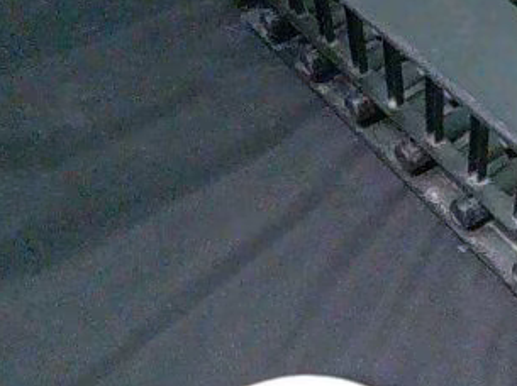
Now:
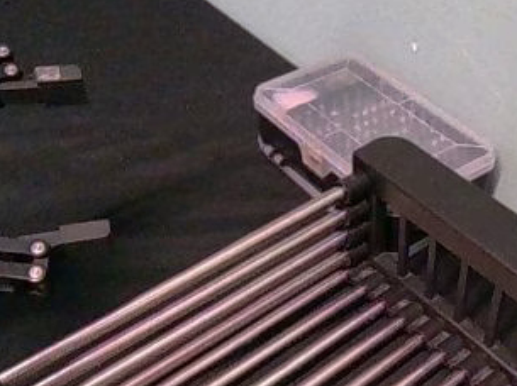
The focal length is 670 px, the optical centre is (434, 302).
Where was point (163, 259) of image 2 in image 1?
out of view
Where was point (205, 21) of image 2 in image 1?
out of view
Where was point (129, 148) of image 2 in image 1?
out of view
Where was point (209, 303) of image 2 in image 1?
out of view
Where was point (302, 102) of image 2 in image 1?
out of view
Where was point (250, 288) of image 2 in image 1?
out of view
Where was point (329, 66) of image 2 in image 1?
out of view
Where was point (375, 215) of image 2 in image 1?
out of view
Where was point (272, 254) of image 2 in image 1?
out of view
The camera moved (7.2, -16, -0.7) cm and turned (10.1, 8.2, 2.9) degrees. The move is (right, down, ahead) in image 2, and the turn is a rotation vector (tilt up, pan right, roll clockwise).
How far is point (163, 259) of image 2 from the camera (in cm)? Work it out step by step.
Match in image 1: out of view, so can't triangulate
Depth ≈ 41.6 cm
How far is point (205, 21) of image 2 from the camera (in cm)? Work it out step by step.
Match in image 1: out of view, so can't triangulate
Depth ≈ 62.1 cm
